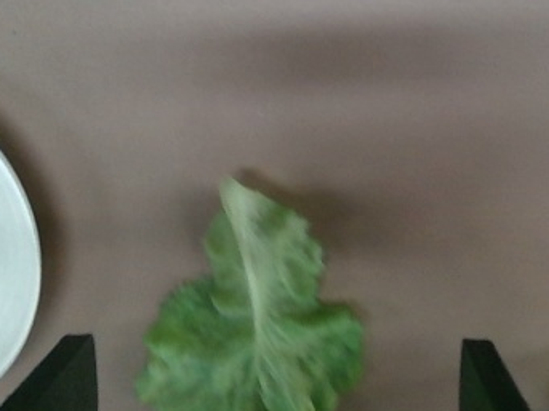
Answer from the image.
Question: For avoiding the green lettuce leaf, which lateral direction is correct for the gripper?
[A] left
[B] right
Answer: B

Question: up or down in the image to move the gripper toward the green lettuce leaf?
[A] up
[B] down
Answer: B

